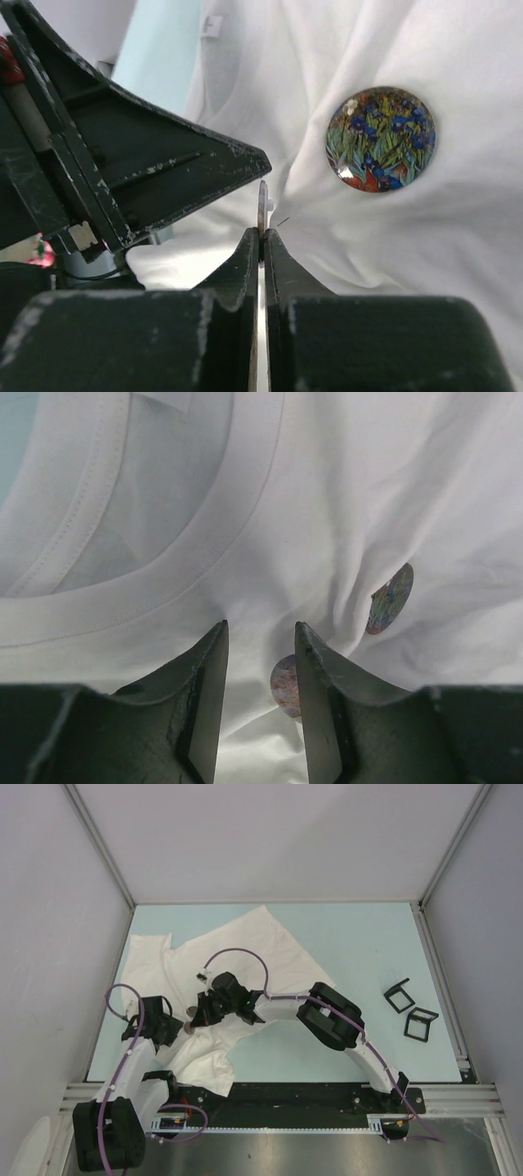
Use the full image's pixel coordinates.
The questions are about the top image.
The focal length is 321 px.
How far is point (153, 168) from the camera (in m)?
0.140
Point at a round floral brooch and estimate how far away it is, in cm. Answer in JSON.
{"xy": [381, 139], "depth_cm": 13.0}
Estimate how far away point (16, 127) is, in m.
0.119
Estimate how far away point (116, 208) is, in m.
0.127
